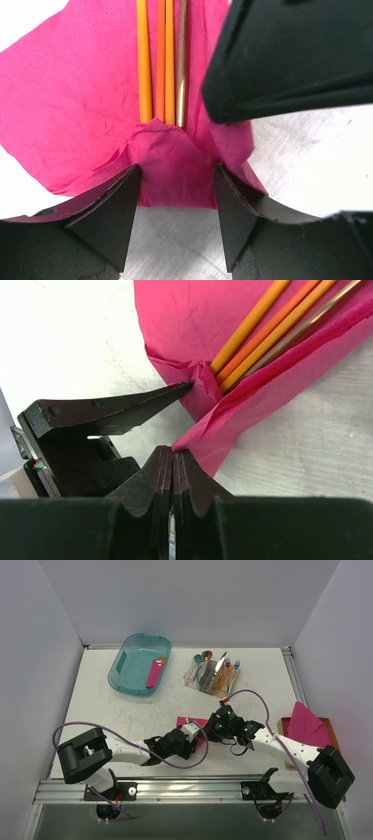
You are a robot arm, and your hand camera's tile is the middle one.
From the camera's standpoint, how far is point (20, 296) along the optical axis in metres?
0.370

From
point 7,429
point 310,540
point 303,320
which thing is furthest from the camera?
point 7,429

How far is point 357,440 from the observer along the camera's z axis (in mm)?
169

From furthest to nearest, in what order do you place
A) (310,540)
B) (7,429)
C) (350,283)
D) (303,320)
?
(7,429) → (303,320) → (350,283) → (310,540)

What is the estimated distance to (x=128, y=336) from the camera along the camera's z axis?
0.261 m

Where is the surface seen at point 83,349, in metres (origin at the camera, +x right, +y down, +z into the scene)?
(-0.120, -0.083, 0.320)

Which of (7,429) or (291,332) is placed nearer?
(291,332)

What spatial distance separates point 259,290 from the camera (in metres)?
0.167

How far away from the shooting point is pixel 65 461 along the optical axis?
163 millimetres

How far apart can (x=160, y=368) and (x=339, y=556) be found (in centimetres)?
22.2

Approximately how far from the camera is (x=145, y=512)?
40mm

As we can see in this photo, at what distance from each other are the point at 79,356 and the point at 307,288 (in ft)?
0.876

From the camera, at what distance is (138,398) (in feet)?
0.659

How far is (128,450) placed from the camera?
1.136 ft

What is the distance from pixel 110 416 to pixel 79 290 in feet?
0.568

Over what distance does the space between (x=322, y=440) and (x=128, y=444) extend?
222mm

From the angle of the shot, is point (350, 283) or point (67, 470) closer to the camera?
point (350, 283)

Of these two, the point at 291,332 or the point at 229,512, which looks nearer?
the point at 229,512

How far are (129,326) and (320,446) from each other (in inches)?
7.39

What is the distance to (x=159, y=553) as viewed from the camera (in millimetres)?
57

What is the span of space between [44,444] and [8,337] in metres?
0.404

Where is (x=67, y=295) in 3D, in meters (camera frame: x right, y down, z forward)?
(-0.133, -0.138, 0.299)

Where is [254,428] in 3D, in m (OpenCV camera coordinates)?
(0.050, 0.006, 0.211)
